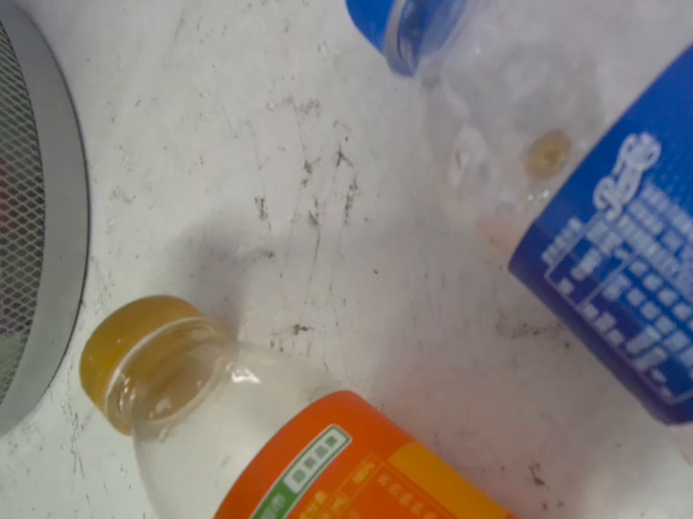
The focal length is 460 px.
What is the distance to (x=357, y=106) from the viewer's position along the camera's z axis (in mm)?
154

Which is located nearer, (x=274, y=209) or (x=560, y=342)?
(x=560, y=342)

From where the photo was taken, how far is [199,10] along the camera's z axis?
0.608 feet

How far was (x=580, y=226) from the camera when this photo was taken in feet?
0.233

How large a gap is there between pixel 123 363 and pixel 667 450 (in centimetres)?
15.0

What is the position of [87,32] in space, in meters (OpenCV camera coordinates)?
(-0.101, -0.084, 0.213)

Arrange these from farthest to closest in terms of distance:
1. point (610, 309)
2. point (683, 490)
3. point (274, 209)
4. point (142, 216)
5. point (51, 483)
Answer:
1. point (51, 483)
2. point (142, 216)
3. point (274, 209)
4. point (683, 490)
5. point (610, 309)

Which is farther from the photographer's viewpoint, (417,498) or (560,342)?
(560,342)

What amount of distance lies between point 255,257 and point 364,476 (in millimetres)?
95

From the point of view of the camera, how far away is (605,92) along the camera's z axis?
0.229 ft

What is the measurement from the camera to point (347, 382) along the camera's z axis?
0.152 meters

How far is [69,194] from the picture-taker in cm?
20.8

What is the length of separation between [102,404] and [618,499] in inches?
5.77

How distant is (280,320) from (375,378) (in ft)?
0.133

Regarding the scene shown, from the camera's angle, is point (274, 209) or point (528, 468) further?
point (274, 209)

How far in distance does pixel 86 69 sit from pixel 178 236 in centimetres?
7.9

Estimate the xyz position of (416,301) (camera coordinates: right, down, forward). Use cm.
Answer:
(2.3, 1.2, 14.1)

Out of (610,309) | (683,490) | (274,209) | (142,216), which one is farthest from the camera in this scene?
(142,216)

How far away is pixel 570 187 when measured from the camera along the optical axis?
71mm

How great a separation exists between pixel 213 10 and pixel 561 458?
0.601ft

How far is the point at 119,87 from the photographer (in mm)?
204

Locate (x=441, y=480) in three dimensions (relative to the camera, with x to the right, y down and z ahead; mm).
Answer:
(21, 44, 94)

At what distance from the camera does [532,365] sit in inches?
4.82
